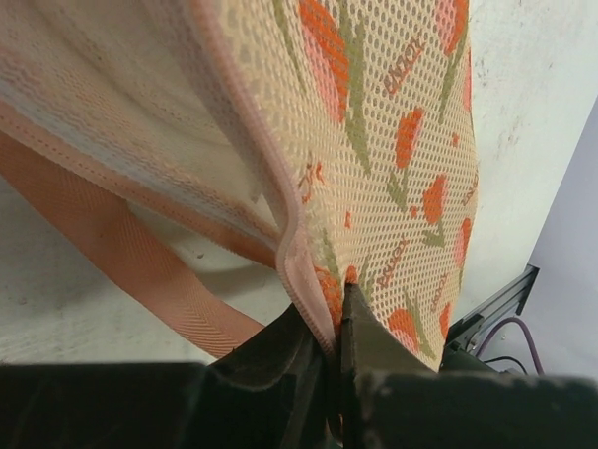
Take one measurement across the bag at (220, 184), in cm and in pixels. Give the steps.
Physical span ≈ 17.7 cm
Opposite edges: (11, 184), (477, 184)
Apparent span = 477 − 11 = 466 px
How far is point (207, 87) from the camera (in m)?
0.08
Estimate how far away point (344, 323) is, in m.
0.10
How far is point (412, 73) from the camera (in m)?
0.14
